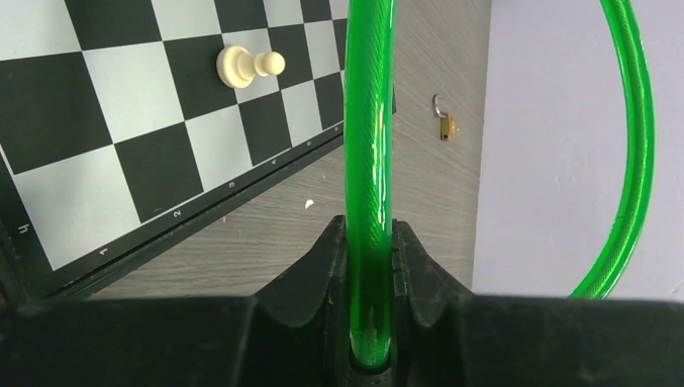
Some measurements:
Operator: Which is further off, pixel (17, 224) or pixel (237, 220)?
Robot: Pixel (237, 220) is further away.
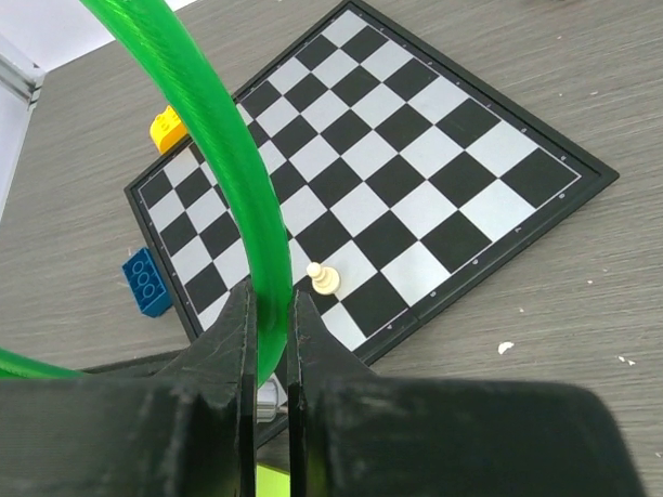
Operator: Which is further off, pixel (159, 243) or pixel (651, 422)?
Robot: Pixel (159, 243) is further away.
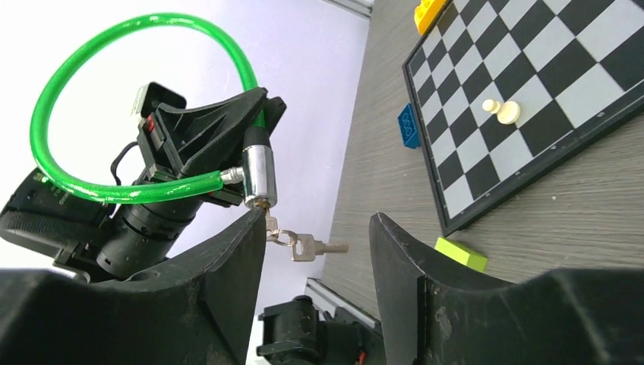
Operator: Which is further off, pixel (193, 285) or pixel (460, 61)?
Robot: Pixel (460, 61) is further away.
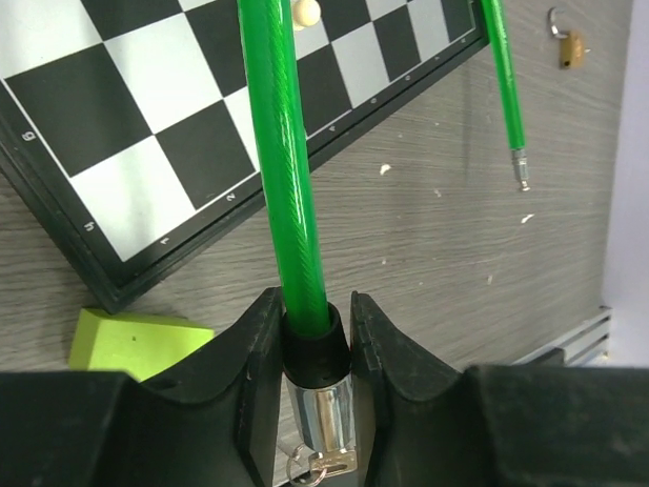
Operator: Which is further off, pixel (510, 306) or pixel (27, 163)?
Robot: Pixel (510, 306) is further away.
